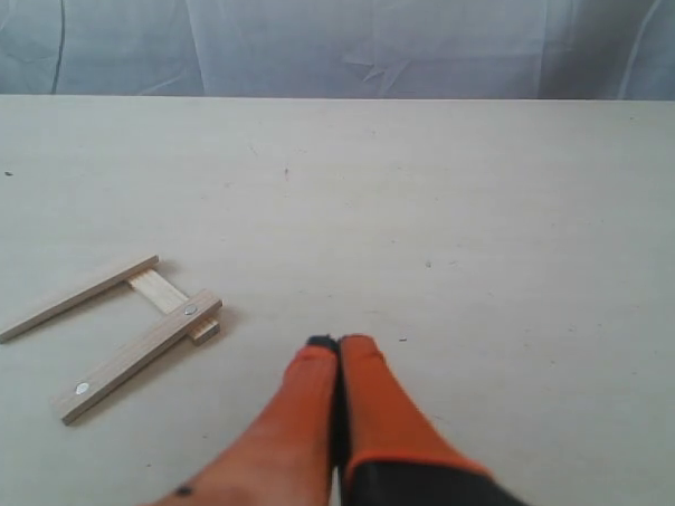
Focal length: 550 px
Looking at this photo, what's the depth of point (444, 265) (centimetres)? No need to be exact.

Measured from the camera, point (444, 265) is 42 cm away.

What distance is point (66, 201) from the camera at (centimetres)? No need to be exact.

Measured from the camera, point (66, 201) is 50 cm away.

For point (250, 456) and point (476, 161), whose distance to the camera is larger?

Given point (250, 456) and point (476, 161), the farther one from the lens is point (476, 161).

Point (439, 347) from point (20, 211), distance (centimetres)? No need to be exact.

Straight-line distance, point (439, 347) to point (20, 211): 38 cm.

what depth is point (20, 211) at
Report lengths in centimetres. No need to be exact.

The scene depth at point (20, 211) is 49 cm.

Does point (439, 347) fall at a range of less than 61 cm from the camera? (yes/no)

yes

